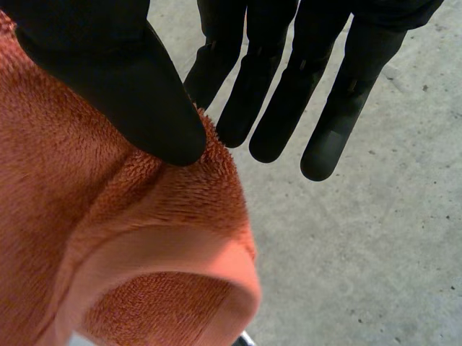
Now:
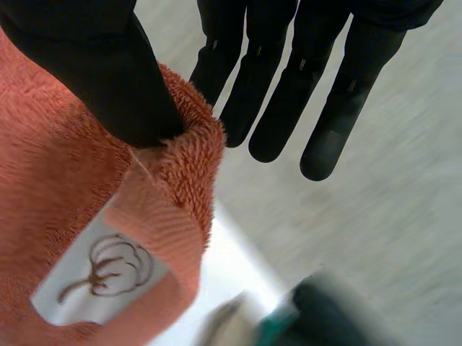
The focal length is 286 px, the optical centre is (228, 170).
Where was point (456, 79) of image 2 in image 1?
[370, 142]
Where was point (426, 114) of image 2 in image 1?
[349, 169]
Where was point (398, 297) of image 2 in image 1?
[334, 315]
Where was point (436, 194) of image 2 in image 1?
[359, 233]
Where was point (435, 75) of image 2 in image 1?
[355, 138]
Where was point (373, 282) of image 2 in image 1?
[314, 304]
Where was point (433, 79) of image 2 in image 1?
[353, 141]
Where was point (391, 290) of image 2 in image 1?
[328, 310]
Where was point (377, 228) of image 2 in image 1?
[315, 260]
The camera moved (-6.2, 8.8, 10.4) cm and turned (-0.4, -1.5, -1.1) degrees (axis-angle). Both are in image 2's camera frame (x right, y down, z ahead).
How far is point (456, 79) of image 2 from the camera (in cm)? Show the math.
Same point in image 1: (370, 142)
Lens distortion: small
Without the rotation = (370, 142) rotated by (0.4, 1.5, 1.1) degrees = (380, 142)
Parallax in x = 380 - 456 = -76 px
Pixels from centre = 380 - 228 = 152 px
Depth = (focal length * move right - pixels from centre * move ahead) / parallax = (286 * (-6.2) - 152 * 10.4) / (-76) = (-1773.2 - 1580.8) / (-76) = -3354 / (-76) = 44.1 cm
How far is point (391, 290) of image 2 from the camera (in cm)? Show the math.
Same point in image 1: (328, 310)
Lens distortion: small
Without the rotation = (328, 310) rotated by (0.4, 1.5, 1.1) degrees = (333, 311)
Parallax in x = 333 - 391 = -58 px
Pixels from centre = 333 - 228 = 105 px
Depth = (focal length * move right - pixels from centre * move ahead) / parallax = (286 * (-6.2) - 105 * 10.4) / (-58) = (-1773.2 - 1092) / (-58) = -2865.2 / (-58) = 49.4 cm
